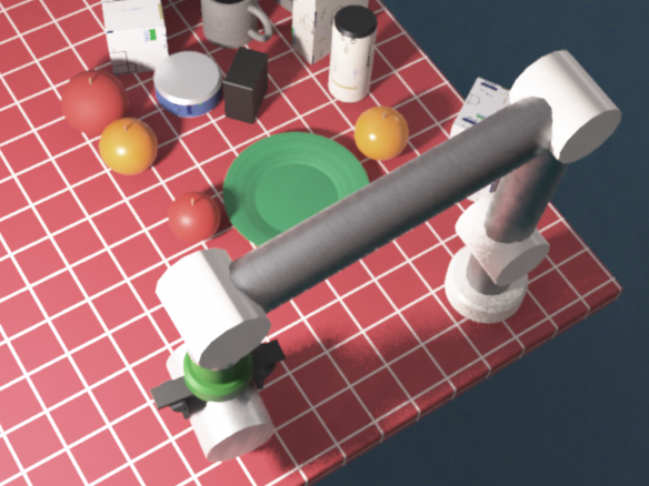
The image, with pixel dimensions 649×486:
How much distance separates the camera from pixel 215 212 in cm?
131.0

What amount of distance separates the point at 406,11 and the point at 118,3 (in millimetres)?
1333

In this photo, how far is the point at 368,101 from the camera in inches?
57.38

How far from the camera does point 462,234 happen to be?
1.22 metres

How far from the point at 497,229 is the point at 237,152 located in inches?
15.12

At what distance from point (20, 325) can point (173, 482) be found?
25.5 centimetres

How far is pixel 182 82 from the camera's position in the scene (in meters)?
1.41

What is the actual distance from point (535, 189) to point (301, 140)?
1.281ft

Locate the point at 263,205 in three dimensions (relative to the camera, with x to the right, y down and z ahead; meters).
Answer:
(-0.073, -0.045, 1.365)

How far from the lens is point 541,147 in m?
1.01

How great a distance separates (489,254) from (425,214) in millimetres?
222

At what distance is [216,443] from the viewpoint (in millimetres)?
1093

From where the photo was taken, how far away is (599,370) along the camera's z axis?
2199 mm

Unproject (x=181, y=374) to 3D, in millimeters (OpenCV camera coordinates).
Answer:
(-142, 131, 1132)

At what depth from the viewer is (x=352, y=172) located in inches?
54.49

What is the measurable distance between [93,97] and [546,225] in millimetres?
567

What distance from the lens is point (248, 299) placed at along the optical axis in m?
0.95

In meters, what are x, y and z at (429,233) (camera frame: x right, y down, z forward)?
(0.127, -0.011, 1.361)
